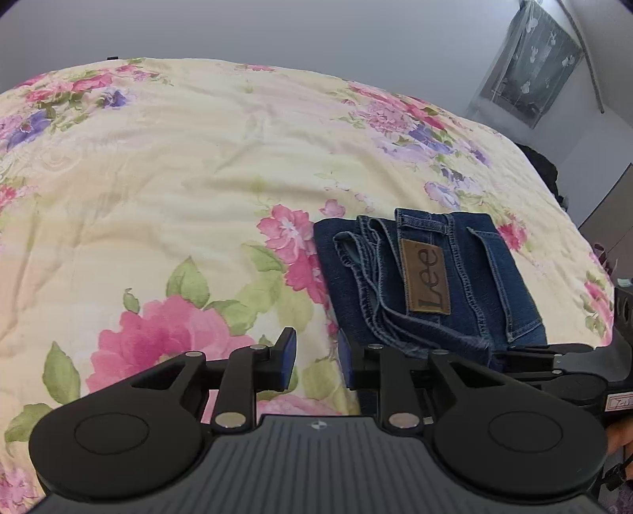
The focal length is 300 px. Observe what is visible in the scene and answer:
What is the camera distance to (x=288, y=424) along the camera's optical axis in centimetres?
6.0

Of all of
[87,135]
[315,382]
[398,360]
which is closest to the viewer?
[398,360]

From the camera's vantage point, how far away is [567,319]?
1.198 feet

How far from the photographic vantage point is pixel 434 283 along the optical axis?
0.266 meters

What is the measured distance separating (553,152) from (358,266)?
325.3 cm

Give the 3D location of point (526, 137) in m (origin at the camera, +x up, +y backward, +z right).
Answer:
(1.177, -2.047, 1.945)

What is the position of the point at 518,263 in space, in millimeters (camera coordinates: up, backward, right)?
(0, -409, 334)

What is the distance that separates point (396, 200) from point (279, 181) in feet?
0.535

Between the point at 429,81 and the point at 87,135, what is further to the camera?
the point at 429,81

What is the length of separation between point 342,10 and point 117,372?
187.9 cm

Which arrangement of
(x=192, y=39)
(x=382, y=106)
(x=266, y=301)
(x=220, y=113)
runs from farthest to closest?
(x=192, y=39)
(x=382, y=106)
(x=220, y=113)
(x=266, y=301)

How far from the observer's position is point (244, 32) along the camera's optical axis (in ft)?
4.138

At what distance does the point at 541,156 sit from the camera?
1.821 metres

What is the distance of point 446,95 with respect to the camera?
68.87 inches

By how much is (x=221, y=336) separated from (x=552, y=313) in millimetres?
476

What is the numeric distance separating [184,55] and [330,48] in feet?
2.893

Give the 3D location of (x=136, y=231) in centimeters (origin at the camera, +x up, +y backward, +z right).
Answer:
(3.1, -24.8, -17.6)

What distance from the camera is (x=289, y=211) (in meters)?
0.324

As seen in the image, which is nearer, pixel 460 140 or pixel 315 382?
pixel 315 382

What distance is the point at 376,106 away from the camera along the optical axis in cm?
60.7

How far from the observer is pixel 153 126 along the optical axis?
0.349 metres

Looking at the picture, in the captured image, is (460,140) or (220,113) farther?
(460,140)

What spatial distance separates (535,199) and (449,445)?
0.810m
